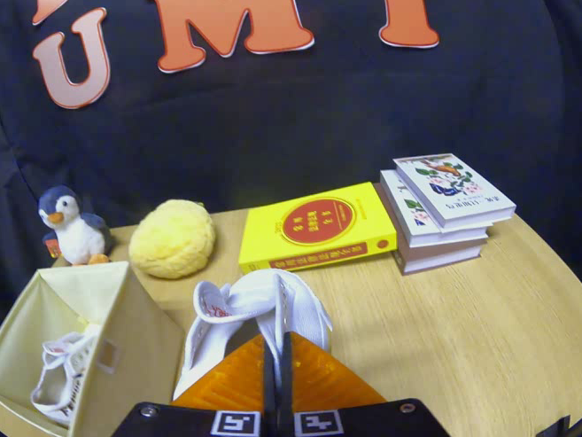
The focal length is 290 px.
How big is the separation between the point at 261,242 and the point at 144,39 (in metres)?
0.581

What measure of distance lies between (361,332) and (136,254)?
1.230 ft

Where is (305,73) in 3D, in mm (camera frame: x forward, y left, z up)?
(549, -34, 355)

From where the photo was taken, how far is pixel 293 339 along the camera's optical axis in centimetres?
13.1

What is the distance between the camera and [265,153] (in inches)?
26.13

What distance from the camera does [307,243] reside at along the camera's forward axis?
1.488ft

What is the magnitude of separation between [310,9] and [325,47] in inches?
4.27

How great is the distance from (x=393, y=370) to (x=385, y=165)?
0.540 metres

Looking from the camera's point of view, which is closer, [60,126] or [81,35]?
[81,35]

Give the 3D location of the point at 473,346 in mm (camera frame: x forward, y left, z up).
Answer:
(290, -242, -191)

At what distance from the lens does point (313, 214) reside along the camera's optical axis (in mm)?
516

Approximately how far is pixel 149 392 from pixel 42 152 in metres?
0.890

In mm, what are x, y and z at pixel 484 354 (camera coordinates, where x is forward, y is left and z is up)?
(273, -252, -200)

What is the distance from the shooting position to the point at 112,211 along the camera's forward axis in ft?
2.572

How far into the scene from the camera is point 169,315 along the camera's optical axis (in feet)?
1.330

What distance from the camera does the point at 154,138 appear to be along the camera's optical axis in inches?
25.10

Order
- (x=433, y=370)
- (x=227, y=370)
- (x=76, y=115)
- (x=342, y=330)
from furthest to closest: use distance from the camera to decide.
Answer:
(x=76, y=115), (x=342, y=330), (x=433, y=370), (x=227, y=370)

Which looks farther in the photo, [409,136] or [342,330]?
[409,136]

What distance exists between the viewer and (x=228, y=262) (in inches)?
20.32

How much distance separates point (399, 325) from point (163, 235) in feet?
1.277

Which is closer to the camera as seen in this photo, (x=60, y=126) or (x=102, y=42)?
(x=102, y=42)

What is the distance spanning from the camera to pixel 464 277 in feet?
1.333

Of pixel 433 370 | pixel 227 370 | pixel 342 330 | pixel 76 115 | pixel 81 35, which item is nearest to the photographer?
pixel 227 370
